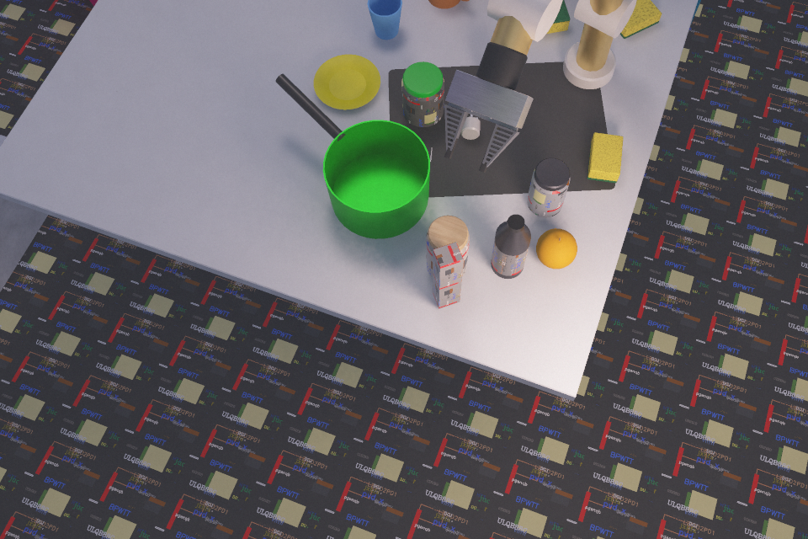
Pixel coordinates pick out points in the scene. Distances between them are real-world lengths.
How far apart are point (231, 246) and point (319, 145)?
27.9 cm

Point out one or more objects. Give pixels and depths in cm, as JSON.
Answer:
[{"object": "charger", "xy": [471, 128], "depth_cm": 165.7}]

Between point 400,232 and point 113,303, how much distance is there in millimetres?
1109

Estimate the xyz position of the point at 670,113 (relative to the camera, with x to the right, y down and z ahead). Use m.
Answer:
(0.816, -0.478, 2.541)

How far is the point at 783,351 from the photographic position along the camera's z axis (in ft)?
7.303

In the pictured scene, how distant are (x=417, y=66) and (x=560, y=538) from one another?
1198mm

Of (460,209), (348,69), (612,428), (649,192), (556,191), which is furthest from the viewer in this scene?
(649,192)

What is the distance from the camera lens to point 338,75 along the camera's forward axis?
1.765 metres

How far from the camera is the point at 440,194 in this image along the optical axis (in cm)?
164.6

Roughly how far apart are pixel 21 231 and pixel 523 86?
1.498 m

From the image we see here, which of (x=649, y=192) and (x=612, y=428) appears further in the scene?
(x=649, y=192)

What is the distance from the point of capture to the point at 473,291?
5.119 feet

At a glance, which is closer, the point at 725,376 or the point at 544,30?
the point at 544,30

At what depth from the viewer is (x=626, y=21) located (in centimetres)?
160.0

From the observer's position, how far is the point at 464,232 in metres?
1.453

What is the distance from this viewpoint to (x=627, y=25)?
5.787 feet

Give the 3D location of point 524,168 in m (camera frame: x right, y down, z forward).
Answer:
(0.242, -0.202, 1.664)

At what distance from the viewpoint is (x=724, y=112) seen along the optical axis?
8.322 feet
